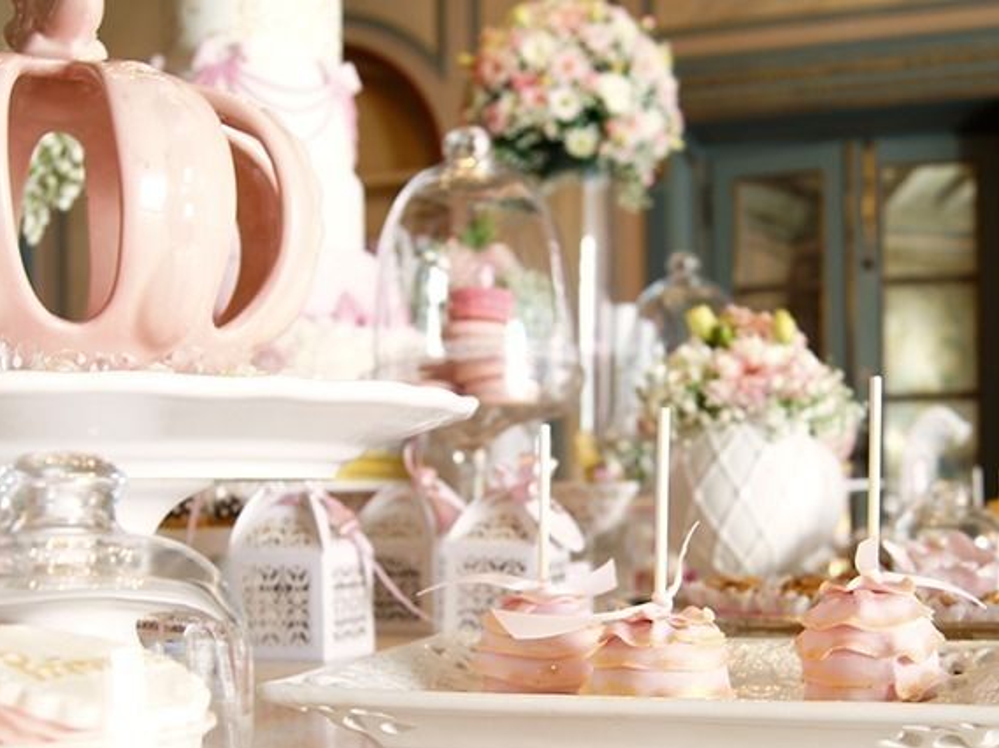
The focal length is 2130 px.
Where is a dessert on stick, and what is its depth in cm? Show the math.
Pixel: (871, 618)
Endpoints: (868, 699), (875, 376)
Size in the image = √((875 − 868)² + (699 − 376)²) = 323 px
Real size ≈ 10.4 cm
Distance from the camera = focal length × real size ÷ size in the image = 2130 × 10.4 ÷ 323 = 68.6 cm
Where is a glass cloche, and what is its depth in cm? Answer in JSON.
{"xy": [60, 727], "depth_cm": 52.4}
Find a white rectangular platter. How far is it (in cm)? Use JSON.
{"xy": [683, 734], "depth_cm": 66.5}
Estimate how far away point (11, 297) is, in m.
0.67
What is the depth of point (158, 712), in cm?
54.0
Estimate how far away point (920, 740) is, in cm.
64.6
